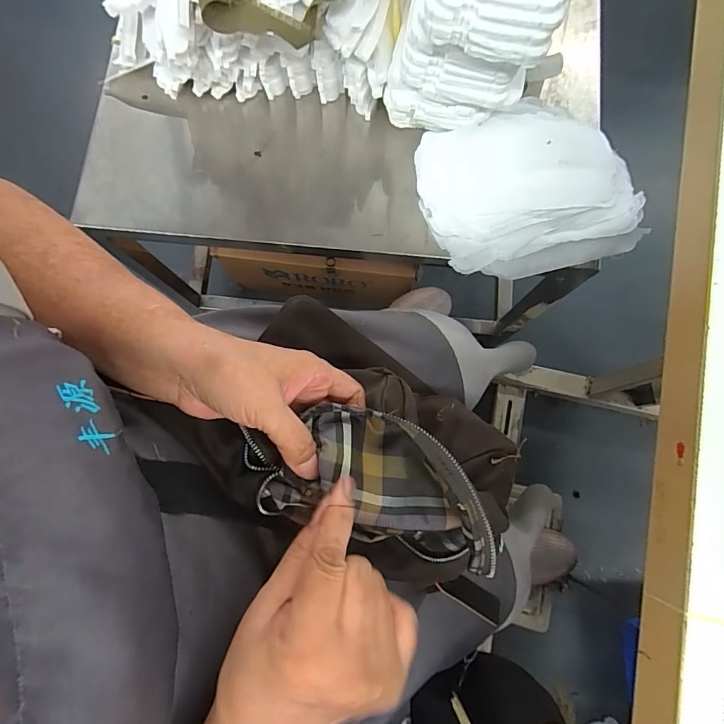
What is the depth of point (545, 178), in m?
0.508
